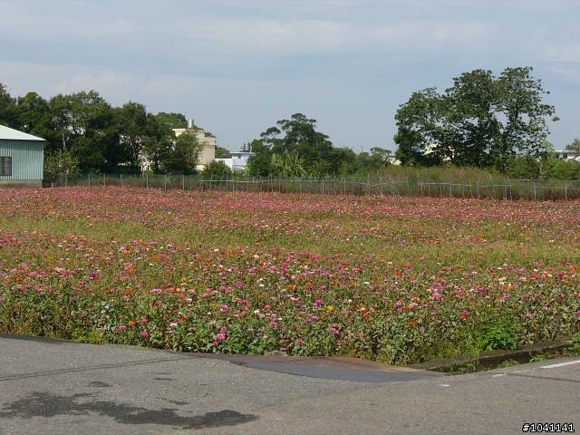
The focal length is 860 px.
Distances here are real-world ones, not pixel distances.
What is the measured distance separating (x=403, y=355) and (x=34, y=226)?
1671 cm

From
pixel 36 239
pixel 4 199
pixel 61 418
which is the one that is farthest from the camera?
pixel 4 199

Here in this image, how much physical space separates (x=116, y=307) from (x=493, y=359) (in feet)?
14.7

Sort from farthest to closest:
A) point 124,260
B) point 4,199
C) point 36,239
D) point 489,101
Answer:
1. point 489,101
2. point 4,199
3. point 36,239
4. point 124,260

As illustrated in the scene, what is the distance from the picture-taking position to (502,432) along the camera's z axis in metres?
6.05

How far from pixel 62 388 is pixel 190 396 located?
1122 millimetres

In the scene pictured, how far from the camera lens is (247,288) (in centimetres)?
1177

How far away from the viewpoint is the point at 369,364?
888 cm

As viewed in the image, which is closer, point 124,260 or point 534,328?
point 534,328

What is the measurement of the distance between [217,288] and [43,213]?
17264mm

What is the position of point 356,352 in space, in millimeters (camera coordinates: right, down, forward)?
(717, 1449, 9305)

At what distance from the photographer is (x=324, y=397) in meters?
7.14

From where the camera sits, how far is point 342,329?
966 cm

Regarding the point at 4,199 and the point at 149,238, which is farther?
the point at 4,199

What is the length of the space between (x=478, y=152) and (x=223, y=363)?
66.8m

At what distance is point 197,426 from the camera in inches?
246

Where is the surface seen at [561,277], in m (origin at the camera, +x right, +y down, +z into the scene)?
(4.05, 0.90, 12.88)

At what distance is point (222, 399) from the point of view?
707 centimetres

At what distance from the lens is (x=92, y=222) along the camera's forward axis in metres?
24.6

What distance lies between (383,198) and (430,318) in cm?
3610

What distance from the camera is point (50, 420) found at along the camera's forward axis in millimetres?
6309

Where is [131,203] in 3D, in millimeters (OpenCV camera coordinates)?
(-6121, -544, 33438)

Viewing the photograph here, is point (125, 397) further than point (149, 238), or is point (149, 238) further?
point (149, 238)
